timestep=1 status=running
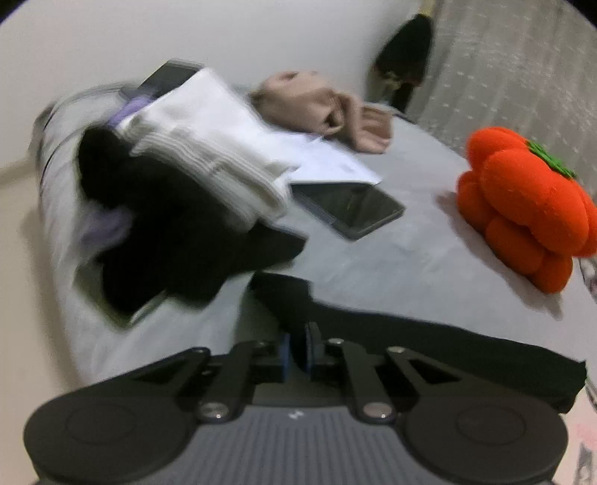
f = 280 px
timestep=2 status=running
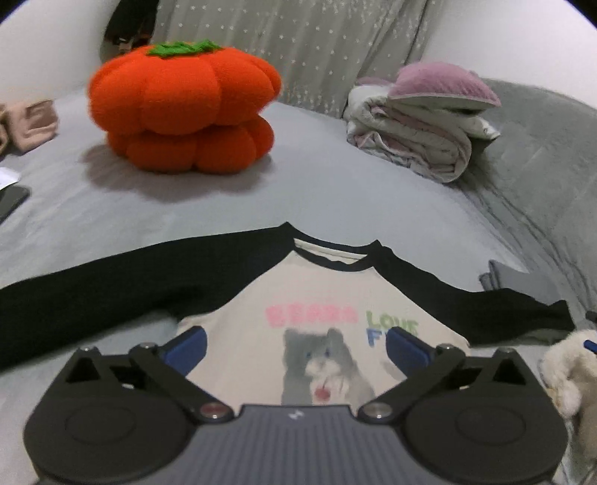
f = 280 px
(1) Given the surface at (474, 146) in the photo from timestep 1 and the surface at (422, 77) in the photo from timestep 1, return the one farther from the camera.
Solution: The surface at (422, 77) in the photo from timestep 1 lies farther out.
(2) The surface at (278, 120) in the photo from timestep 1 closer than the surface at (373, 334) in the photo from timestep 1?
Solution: no
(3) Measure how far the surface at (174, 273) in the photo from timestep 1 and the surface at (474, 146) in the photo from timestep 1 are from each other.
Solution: Looks like 53.7 cm.
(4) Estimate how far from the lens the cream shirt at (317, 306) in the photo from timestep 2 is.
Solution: The depth is 32.0 cm.
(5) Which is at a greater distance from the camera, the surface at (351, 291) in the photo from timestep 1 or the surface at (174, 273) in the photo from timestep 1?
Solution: The surface at (351, 291) in the photo from timestep 1.
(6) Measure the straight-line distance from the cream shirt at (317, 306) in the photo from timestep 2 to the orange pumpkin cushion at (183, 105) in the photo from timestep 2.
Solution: Close to 33.3 cm.
